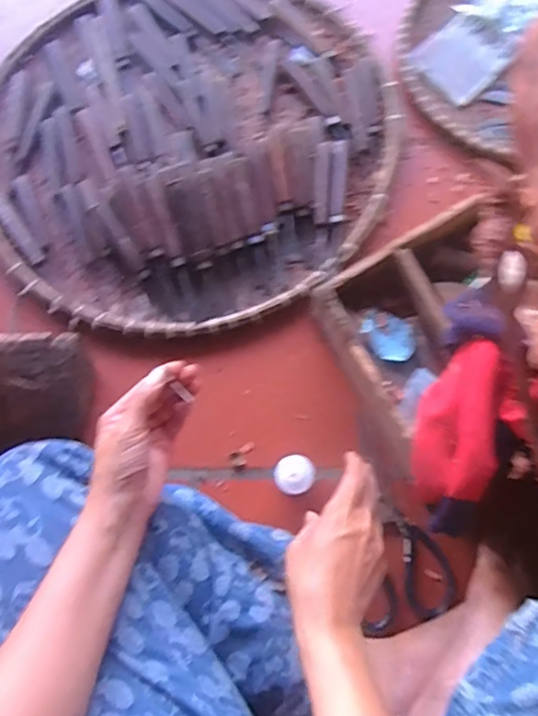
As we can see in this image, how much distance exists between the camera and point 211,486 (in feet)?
2.07

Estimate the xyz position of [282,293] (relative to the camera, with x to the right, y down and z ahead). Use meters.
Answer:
(0.017, -0.076, 0.647)

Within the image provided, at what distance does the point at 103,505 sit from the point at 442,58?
65.4cm

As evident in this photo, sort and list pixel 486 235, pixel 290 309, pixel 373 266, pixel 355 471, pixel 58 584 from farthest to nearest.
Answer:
pixel 290 309, pixel 373 266, pixel 355 471, pixel 58 584, pixel 486 235

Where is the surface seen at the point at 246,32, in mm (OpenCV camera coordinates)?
(-30, -438, 716)

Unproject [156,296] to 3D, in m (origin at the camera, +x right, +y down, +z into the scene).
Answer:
(-0.127, -0.074, 0.655)

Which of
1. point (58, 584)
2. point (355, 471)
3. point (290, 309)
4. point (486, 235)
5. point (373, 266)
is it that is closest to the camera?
point (486, 235)

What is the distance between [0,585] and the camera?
0.47 m

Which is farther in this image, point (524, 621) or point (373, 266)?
point (373, 266)

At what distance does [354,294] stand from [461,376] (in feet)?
0.52

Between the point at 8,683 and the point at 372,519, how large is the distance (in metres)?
0.28

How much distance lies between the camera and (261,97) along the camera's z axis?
2.308 feet

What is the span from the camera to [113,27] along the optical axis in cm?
71.8

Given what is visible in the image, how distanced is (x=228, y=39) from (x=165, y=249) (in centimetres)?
32.0

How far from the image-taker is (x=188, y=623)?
1.641 feet

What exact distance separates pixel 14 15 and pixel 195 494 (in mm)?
675

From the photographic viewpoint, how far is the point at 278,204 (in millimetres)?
651

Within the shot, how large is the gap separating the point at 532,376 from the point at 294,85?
0.48 metres

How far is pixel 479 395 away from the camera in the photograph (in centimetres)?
46.8

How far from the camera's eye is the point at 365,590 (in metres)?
0.47

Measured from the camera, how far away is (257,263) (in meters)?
0.66

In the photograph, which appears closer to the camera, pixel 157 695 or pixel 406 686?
pixel 157 695

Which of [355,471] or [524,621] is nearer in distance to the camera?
[524,621]
